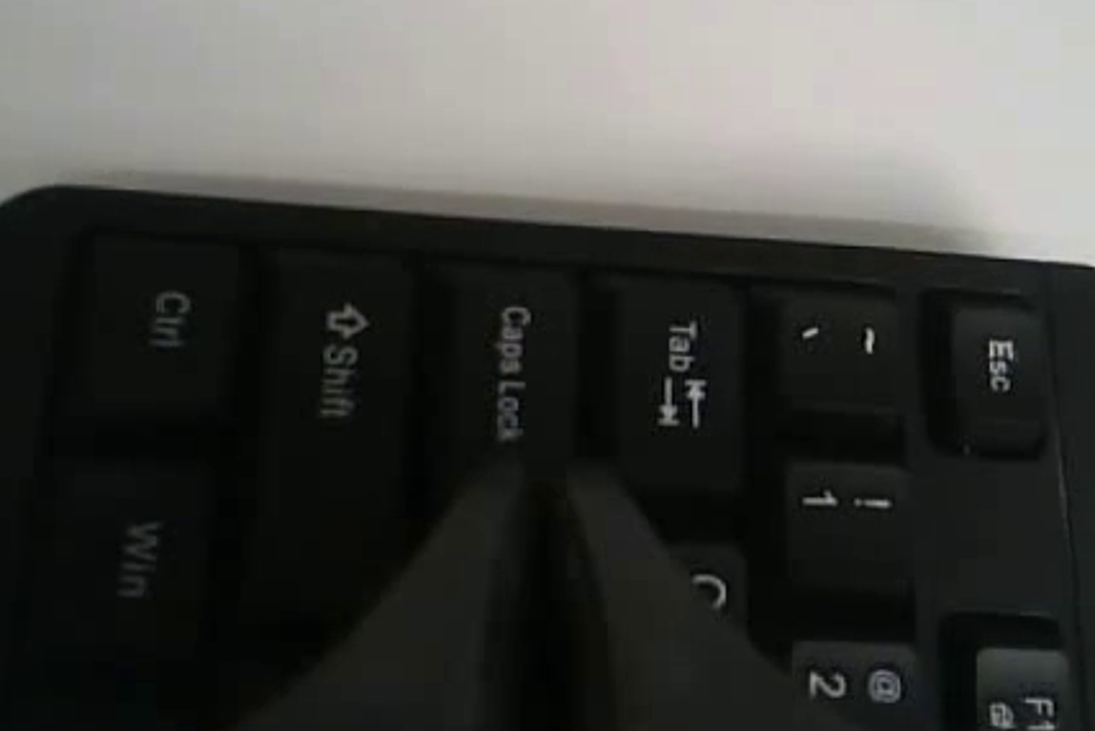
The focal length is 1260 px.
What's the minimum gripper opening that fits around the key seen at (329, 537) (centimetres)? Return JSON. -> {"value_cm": 1.5}
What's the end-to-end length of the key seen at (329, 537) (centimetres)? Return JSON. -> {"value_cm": 3.9}
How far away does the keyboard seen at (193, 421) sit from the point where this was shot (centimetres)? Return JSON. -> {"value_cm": 13.3}
